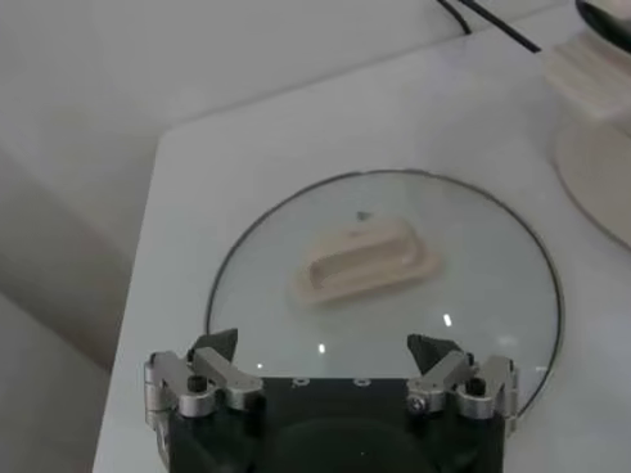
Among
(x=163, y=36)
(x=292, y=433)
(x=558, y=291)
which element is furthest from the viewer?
(x=163, y=36)

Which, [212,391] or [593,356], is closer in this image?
[212,391]

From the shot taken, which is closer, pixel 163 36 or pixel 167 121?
pixel 163 36

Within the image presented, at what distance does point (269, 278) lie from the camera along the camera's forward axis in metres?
0.37

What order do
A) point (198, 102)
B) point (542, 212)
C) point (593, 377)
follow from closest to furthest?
point (593, 377), point (542, 212), point (198, 102)

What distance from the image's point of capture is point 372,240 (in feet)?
0.98

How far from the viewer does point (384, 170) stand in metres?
0.43

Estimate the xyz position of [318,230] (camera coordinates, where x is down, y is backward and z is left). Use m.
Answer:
(-0.005, -0.396, -0.002)

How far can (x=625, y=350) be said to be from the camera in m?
0.27

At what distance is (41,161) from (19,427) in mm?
361

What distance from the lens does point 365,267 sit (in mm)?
314

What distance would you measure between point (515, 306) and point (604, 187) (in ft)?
0.35

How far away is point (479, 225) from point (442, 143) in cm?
11.9

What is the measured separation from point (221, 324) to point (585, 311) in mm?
271

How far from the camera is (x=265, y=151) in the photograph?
50.5cm

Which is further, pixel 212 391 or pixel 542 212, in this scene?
pixel 542 212

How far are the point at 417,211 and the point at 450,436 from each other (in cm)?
26.4

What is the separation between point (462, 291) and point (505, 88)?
0.27m

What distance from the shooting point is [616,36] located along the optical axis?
245mm

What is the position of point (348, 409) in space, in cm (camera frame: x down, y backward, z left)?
(5.9, -14.4, -1.1)

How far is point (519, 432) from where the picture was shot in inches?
9.94

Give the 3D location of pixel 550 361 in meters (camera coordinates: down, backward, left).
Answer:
(0.080, -0.272, -0.149)

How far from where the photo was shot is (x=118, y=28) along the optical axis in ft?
1.59
